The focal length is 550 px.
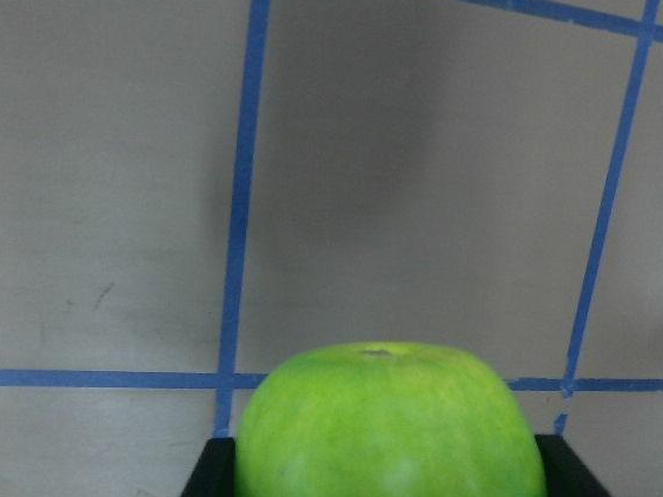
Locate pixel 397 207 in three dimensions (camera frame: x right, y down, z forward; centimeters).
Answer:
(4.0, -2.4, 32.9)

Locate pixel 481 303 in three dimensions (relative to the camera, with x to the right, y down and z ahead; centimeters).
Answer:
(9.8, 3.6, 35.5)

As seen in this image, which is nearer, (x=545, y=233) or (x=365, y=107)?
(x=365, y=107)

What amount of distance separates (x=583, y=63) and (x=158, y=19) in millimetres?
250

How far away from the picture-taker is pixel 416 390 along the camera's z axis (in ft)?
0.44

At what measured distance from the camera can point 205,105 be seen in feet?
0.96

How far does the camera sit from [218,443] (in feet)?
0.47

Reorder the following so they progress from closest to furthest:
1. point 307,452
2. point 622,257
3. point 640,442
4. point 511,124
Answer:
point 307,452
point 511,124
point 622,257
point 640,442

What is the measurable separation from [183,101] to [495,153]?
0.18 meters

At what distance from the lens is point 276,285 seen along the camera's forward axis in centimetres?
32.2

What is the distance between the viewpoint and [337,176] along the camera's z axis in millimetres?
317

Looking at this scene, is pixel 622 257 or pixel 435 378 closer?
pixel 435 378

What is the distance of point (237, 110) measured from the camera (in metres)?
0.30

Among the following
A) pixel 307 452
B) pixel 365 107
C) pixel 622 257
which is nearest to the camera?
pixel 307 452

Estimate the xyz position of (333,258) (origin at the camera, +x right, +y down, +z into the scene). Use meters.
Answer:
(0.001, 0.006, 0.327)

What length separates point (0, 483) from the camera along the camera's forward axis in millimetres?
310

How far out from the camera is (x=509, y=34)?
322mm

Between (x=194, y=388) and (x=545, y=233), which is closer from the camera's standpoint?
(x=194, y=388)

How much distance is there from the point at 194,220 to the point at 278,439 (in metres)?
0.19

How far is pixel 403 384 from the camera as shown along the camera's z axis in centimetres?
13.7

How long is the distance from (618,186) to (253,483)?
1.065 feet

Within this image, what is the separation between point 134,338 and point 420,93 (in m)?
0.22

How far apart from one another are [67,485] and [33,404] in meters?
0.06
